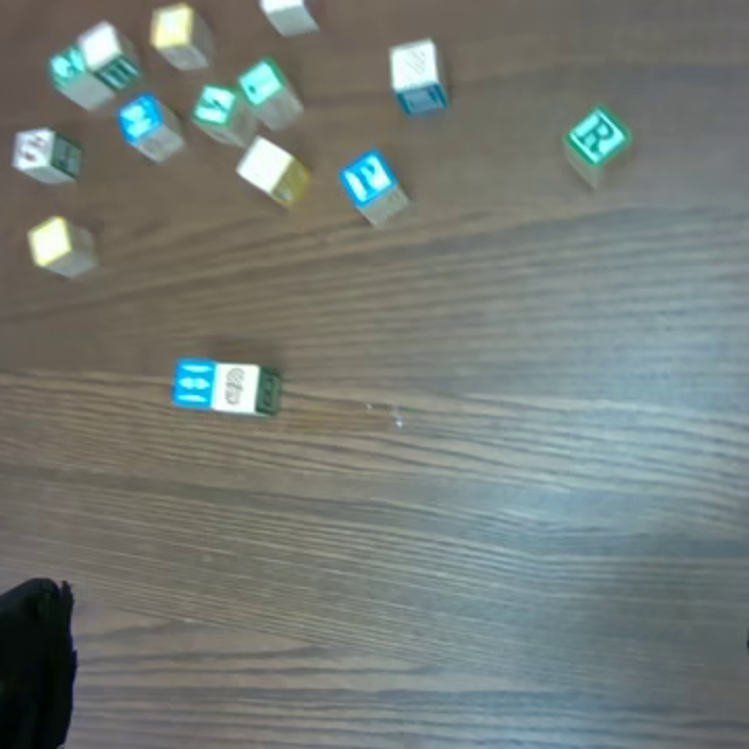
- Would you say the green-faced cube near column 600, row 136 sits to the right of the claw? True or false?
- True.
- Could the fingertips reach the blue-faced cube near column 369, row 184 only by traveling more than 0.7 m in a straight line? True or false?
- False.
- Does a 0.76 m forward stroke of the gripper carry the fingertips past the green-faced cube near column 600, row 136? True or false?
- True.
- Should the gripper go up or down in the frame to approach the green-faced cube near column 600, row 136?
- Up.
